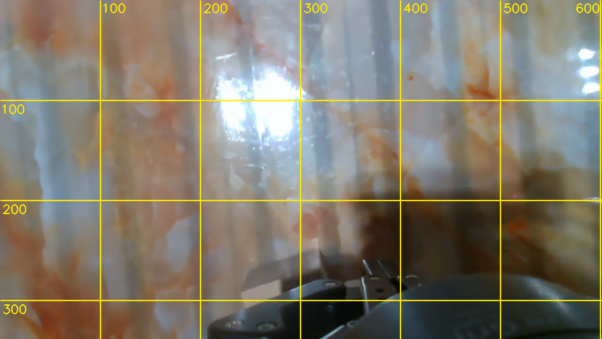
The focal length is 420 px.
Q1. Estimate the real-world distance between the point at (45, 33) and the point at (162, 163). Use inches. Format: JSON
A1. {"answer_in": 4.6}

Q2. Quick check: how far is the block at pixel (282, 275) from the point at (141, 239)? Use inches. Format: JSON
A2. {"answer_in": 4.1}

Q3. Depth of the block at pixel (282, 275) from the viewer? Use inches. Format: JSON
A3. {"answer_in": 10.3}

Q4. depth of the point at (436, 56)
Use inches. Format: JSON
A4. {"answer_in": 11.2}

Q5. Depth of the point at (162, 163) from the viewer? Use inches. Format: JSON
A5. {"answer_in": 11.3}

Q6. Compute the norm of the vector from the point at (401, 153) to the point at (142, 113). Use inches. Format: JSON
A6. {"answer_in": 6.9}

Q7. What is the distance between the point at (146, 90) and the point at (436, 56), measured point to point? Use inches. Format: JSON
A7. {"answer_in": 7.7}

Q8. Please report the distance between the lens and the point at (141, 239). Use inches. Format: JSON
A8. {"answer_in": 11.4}

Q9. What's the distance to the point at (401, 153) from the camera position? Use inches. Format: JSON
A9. {"answer_in": 11.3}

